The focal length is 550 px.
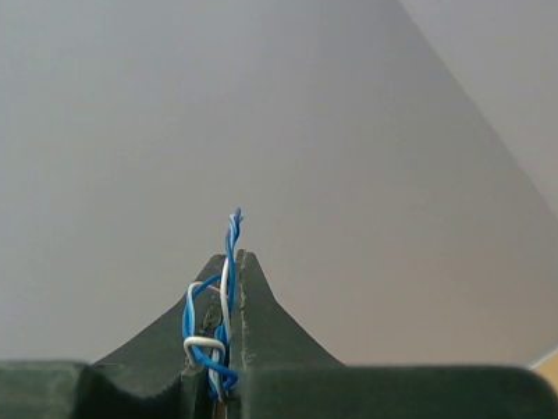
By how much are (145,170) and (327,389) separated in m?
0.720

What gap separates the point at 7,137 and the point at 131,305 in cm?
28.5

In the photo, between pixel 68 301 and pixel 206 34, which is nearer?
pixel 206 34

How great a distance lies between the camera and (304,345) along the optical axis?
0.282ft

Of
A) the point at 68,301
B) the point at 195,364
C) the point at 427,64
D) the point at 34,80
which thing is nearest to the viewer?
the point at 195,364

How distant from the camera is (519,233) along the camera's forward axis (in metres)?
0.797

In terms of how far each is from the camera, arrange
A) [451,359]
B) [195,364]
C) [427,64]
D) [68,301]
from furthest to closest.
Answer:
[451,359] → [68,301] → [427,64] → [195,364]

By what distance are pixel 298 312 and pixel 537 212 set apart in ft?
1.208

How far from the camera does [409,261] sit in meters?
0.800

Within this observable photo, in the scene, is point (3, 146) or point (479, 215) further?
point (479, 215)

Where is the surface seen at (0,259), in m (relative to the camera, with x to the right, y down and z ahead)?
(-0.387, 0.070, 0.743)

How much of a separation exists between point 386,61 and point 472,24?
0.138 meters

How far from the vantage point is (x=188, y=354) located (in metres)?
0.082

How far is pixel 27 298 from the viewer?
0.764 m

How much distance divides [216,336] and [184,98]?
2.117 feet

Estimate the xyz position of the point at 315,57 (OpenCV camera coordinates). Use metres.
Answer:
(0.046, -0.195, 0.704)

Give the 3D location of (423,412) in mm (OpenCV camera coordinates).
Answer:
(9, 12, 33)

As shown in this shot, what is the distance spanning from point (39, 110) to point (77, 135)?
5.6 cm

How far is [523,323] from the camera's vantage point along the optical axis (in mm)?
839

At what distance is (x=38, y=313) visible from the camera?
2.536 feet

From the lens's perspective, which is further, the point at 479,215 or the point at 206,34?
the point at 479,215

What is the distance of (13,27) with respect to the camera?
64.0 centimetres

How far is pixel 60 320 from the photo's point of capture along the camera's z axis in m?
0.779
